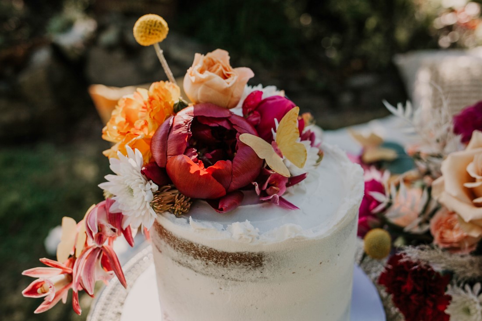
### Distance of the white chrysanthemum @ (130, 189) from the lens?
(A) 0.642 m (B) 0.454 m
(B)

### how far away is the spot at pixel (406, 239) from the camera in this shot
(A) 0.617 m (B) 0.954 m
(A)

### The spot at pixel (122, 121) is how far from the camera?
(A) 0.478 m (B) 0.812 m
(A)

### Give me the range from the camera to the spot at pixel (202, 213).
(A) 0.471 m (B) 0.797 m
(A)

### Estimate how far from the lens the spot at pixel (168, 211) is.
(A) 0.804 m (B) 0.158 m (C) 0.468 m (D) 0.272 m
(C)

### What's the straight distance from the white chrysanthemum @ (130, 189) over to the spot at pixel (122, 121)?
(A) 0.035 m (B) 0.061 m
(B)

